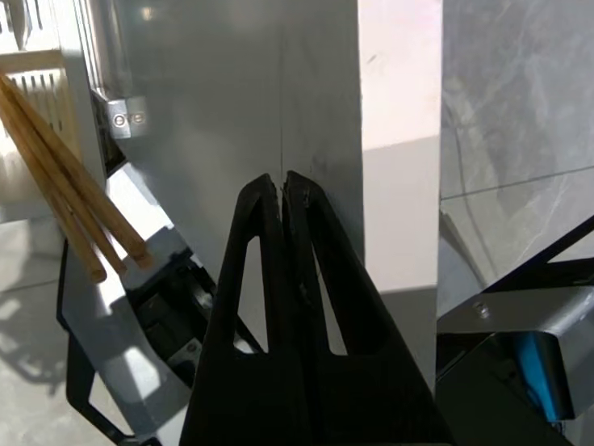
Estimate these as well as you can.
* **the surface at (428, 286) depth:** 127 mm
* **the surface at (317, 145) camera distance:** 128 mm
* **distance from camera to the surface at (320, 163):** 129 mm
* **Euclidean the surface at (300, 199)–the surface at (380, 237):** 22 mm
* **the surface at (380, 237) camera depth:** 119 mm
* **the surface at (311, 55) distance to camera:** 122 mm
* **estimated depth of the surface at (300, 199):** 128 mm
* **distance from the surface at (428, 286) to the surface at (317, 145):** 42 mm
